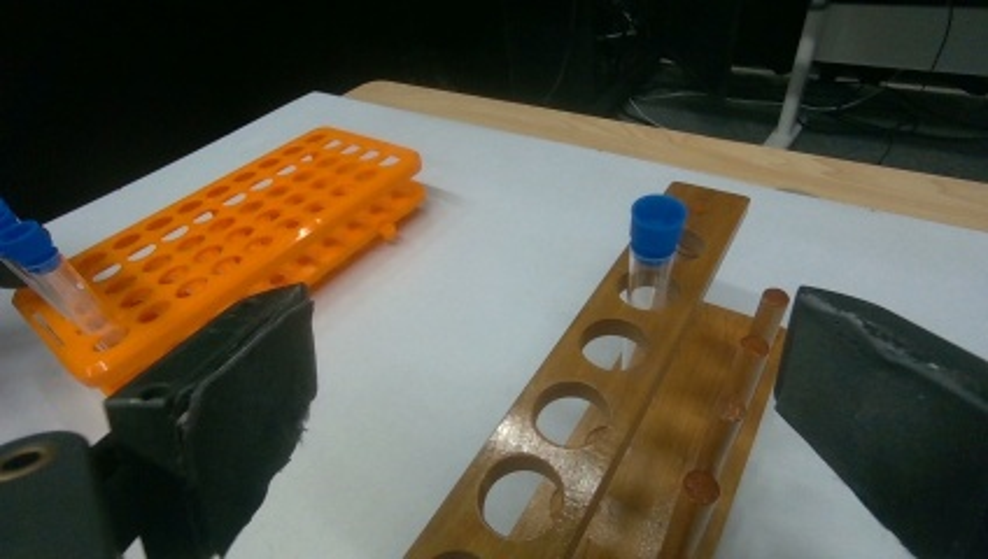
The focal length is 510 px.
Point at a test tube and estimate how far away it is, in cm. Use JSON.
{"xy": [655, 208], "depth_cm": 15.8}
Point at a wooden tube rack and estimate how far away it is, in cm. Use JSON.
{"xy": [630, 501], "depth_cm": 20.0}
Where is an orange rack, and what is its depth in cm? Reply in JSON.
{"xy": [273, 227], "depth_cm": 32.2}
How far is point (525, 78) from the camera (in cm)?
160.5
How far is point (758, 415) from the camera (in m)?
0.221
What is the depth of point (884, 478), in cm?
6.8
